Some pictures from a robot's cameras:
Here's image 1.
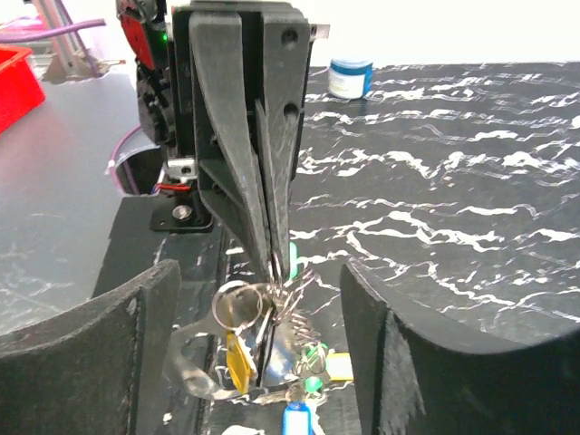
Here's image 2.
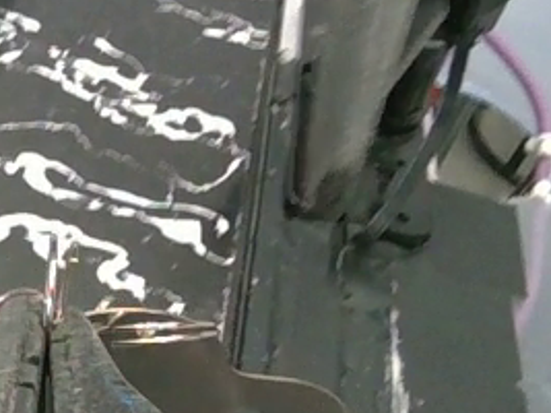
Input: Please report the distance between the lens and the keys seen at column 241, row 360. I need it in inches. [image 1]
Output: Estimated at 6.8 inches.
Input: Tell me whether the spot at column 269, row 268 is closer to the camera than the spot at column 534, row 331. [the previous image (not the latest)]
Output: Yep
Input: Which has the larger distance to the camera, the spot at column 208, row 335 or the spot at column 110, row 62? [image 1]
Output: That would be the spot at column 110, row 62.
